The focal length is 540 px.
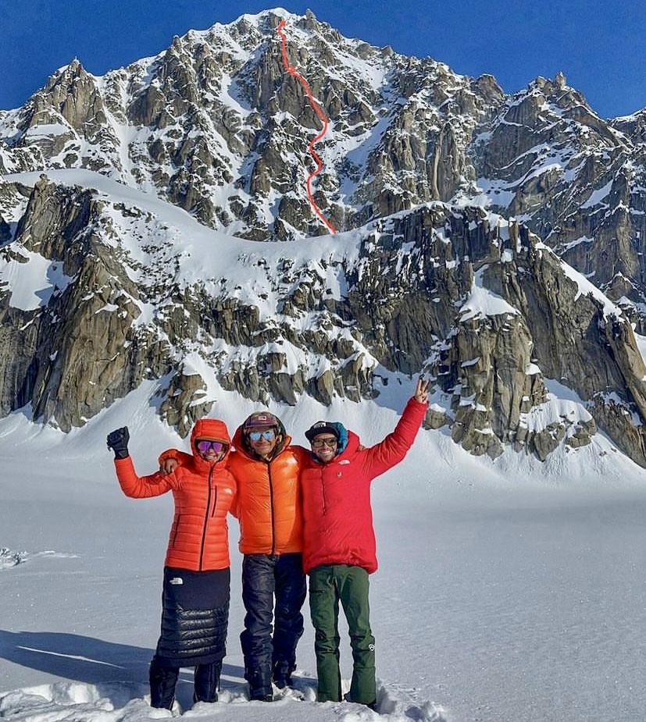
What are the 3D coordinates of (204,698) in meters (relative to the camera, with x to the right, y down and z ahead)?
(-0.89, 2.54, 4.07)

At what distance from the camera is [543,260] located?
49.4 m

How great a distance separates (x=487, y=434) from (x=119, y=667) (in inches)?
1667

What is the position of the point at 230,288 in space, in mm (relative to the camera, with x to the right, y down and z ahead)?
(-9054, -7136, 53281)

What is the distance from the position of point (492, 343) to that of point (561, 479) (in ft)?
41.1

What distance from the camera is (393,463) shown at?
4836 mm

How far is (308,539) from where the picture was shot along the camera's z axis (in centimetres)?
448

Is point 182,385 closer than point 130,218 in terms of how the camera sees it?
Yes

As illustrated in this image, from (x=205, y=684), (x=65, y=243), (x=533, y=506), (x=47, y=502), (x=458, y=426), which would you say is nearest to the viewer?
(x=205, y=684)

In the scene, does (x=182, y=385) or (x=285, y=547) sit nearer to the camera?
(x=285, y=547)

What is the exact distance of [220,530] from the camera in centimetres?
435

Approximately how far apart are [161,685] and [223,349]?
4855 cm

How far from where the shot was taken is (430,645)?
577 centimetres

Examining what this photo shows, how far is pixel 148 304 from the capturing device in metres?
53.6

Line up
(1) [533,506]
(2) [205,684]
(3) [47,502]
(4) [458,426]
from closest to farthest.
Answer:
(2) [205,684], (3) [47,502], (1) [533,506], (4) [458,426]

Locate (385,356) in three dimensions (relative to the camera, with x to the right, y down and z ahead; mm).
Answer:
(5933, -445, 51500)

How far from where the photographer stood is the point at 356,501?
4.60 meters

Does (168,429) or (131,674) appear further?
(168,429)

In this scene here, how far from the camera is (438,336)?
1981 inches

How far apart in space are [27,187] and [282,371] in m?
49.3

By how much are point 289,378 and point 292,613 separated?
44603 millimetres

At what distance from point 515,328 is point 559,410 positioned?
787cm

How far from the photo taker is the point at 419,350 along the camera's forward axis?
50625 millimetres
